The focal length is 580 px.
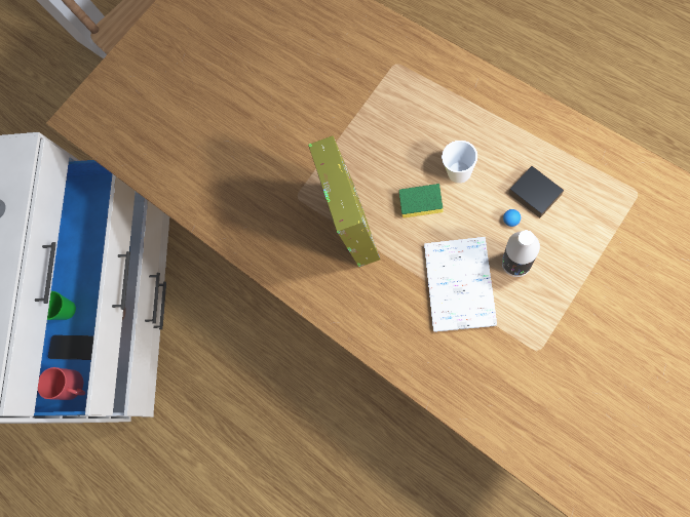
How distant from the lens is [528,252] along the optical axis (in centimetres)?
113.7

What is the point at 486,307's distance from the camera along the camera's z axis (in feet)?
4.140

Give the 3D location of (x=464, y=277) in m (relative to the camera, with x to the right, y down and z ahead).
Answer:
(0.269, 0.043, 1.288)

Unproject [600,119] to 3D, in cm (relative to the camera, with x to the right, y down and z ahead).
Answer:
(90.2, -49.2, 200.3)

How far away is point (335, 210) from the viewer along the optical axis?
1111 millimetres

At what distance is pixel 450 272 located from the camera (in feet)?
4.257

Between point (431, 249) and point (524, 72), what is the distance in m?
1.128

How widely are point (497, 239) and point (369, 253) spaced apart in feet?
0.980

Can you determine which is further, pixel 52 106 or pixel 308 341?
pixel 52 106

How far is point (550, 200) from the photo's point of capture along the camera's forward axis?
4.205 feet

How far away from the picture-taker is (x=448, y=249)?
4.306ft

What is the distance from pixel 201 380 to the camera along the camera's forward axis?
6.608 ft

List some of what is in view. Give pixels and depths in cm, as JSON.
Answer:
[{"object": "sponge", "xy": [421, 200], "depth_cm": 133.9}, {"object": "book", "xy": [460, 284], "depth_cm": 128.6}, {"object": "box", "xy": [343, 201], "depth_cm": 111.3}, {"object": "bottle", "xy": [520, 253], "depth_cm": 114.3}]

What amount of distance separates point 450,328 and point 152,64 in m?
1.078

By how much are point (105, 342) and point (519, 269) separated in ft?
3.681

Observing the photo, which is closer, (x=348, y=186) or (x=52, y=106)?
(x=348, y=186)

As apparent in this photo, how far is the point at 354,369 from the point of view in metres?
1.927

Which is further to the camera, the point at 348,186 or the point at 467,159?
the point at 467,159
